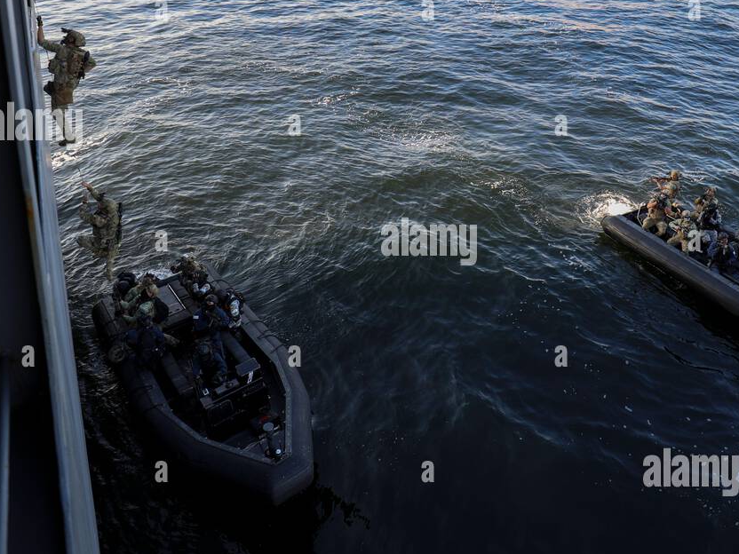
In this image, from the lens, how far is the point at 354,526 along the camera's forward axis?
47.1ft

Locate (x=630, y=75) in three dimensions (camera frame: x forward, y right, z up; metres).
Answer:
(37.97, 16.83, 13.03)

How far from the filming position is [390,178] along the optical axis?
27.9 m

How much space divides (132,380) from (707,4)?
183 feet

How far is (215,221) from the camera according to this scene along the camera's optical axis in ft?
83.7

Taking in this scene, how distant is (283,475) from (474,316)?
8895mm

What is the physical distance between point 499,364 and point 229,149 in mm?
18604

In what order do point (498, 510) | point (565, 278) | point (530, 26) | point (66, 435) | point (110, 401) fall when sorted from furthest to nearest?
point (530, 26) → point (565, 278) → point (110, 401) → point (498, 510) → point (66, 435)

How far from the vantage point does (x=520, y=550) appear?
13.5 meters

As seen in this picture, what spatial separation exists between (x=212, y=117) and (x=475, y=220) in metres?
16.6

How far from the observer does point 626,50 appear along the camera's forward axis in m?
41.8

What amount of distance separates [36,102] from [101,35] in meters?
44.4

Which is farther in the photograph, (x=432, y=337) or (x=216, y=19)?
(x=216, y=19)

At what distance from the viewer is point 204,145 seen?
31170 millimetres

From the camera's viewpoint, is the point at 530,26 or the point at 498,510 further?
the point at 530,26

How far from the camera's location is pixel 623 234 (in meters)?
22.9

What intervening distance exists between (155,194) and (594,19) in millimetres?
38138

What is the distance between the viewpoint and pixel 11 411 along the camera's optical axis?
553 centimetres

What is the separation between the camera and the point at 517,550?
13552 mm

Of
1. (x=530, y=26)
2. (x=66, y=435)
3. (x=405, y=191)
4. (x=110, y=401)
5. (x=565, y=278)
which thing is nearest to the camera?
(x=66, y=435)

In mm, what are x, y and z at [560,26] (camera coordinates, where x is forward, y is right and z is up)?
(46340, 14929, 19491)

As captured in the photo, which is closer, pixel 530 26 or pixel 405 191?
pixel 405 191

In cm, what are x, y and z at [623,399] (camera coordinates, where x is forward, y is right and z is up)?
(1713, 745, -357)
